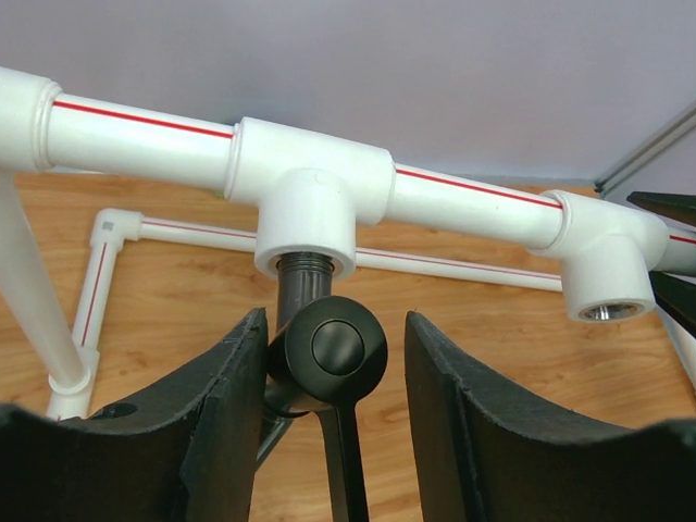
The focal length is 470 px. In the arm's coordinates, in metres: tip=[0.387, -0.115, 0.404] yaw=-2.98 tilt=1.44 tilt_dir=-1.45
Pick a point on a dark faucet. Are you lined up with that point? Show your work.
Dark faucet: at (337, 346)
Where the gripper would land if lowered straight down: (217, 475)
Error right in the picture: about -0.007 m (as if seen from straight overhead; perspective puts the point's pixel right of the landing spot)
Error up in the picture: about -0.017 m (as if seen from straight overhead; perspective puts the point's pixel above the landing spot)
Picture right, in the arm's axes = (cos(yaw), sin(yaw)) = (cos(-2.98), sin(-2.98)) = (-0.987, -0.161)
Picture up, in the arm's axes = (-sin(yaw), cos(yaw)) = (0.161, -0.987)
Move = error right * picture right + error up * picture up = -0.007 * (-0.987, -0.161) + (-0.017) * (0.161, -0.987) = (0.004, 0.018) m
New position = tip + move = (0.387, -0.115) + (0.004, 0.018) = (0.391, -0.097) m
Length of the move = sqrt(0.004^2 + 0.018^2) = 0.018 m
Lined up (within 0.02 m)? 0.018 < 0.02, so yes
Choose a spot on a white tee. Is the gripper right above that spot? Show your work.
White tee: at (310, 179)
Where the gripper would land if lowered straight down: (217, 475)
Error right in the picture: about -0.013 m (as if seen from straight overhead; perspective puts the point's pixel right of the landing spot)
Error up in the picture: about 0.054 m
Picture right, in the arm's axes = (cos(yaw), sin(yaw)) = (cos(-2.98), sin(-2.98)) = (-0.987, -0.161)
Picture up, in the arm's axes = (-sin(yaw), cos(yaw)) = (0.161, -0.987)
Move = error right * picture right + error up * picture up = -0.013 * (-0.987, -0.161) + 0.054 * (0.161, -0.987) = (0.022, -0.051) m
New position = tip + move = (0.387, -0.115) + (0.022, -0.051) = (0.409, -0.166) m
Length of the move = sqrt(0.022^2 + (-0.051)^2) = 0.056 m
Lined up (within 0.02 m)? 0.056 >= 0.02, so no
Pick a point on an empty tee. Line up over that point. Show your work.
Empty tee: at (606, 256)
Where the gripper would land if lowered straight down: (217, 475)
Error right in the picture: about 0.129 m
Error up in the picture: about 0.052 m
Picture right, in the arm's axes = (cos(yaw), sin(yaw)) = (cos(-2.98), sin(-2.98)) = (-0.987, -0.161)
Picture up, in the arm's axes = (-sin(yaw), cos(yaw)) = (0.161, -0.987)
Move = error right * picture right + error up * picture up = 0.129 * (-0.987, -0.161) + 0.052 * (0.161, -0.987) = (-0.119, -0.072) m
New position = tip + move = (0.387, -0.115) + (-0.119, -0.072) = (0.268, -0.187) m
Length of the move = sqrt((-0.119)^2 + (-0.072)^2) = 0.139 m
Lined up before the move (within 0.02 m)? 0.139 >= 0.02, so no
